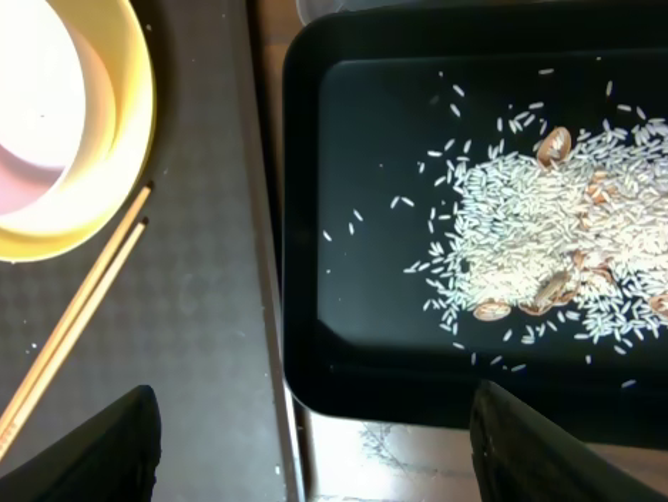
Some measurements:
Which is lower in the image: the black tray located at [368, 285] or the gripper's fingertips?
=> The gripper's fingertips
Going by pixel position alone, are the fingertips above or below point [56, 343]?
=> Below
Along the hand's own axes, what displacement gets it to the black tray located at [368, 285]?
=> 3.3 centimetres right, then 4.9 centimetres down, then 15.1 centimetres forward
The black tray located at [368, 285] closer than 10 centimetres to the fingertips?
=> No
